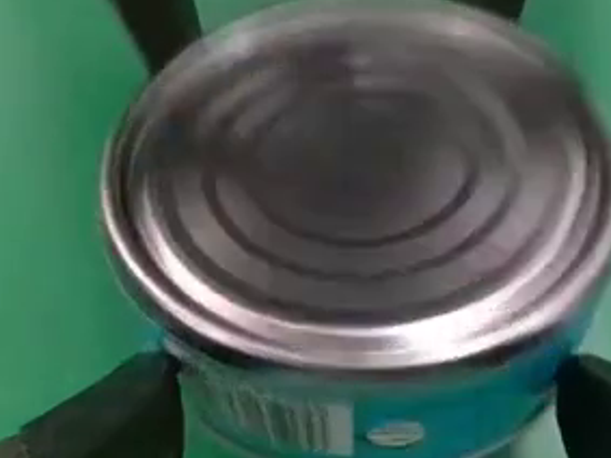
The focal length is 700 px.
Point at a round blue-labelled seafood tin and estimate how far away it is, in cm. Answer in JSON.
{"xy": [368, 171], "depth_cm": 10.0}
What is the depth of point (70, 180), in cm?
16.4
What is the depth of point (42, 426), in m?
0.08
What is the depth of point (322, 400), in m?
0.09
